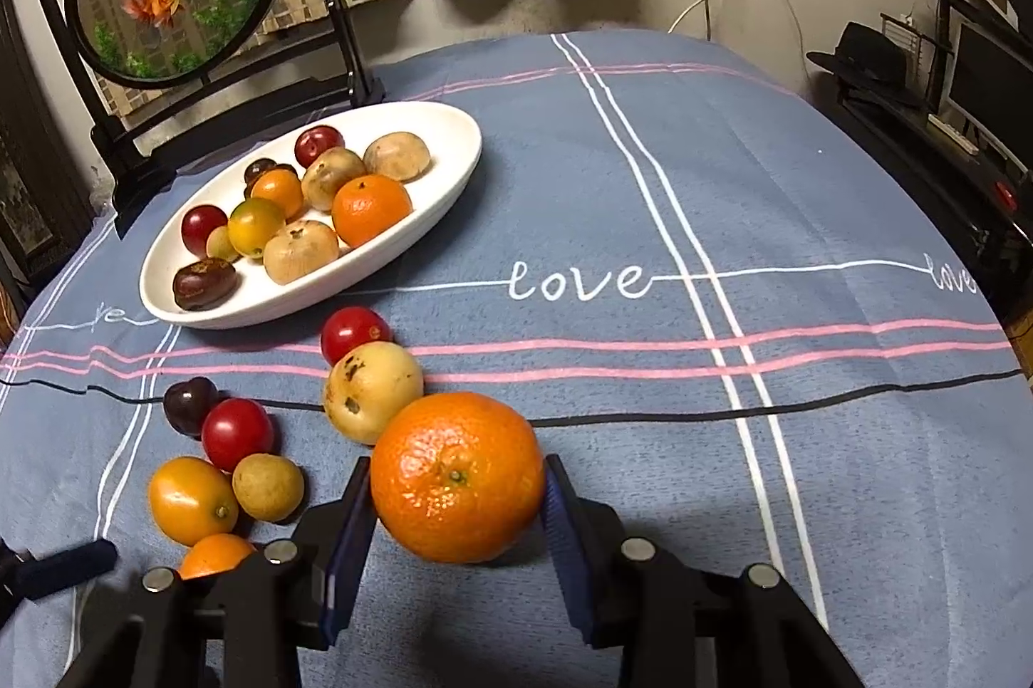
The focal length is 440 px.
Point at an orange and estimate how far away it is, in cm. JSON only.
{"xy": [457, 475], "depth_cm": 9.4}
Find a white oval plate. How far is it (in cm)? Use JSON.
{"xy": [449, 131], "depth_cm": 27.8}
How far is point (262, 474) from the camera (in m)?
0.145
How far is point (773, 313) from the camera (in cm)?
15.3
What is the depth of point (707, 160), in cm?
22.1
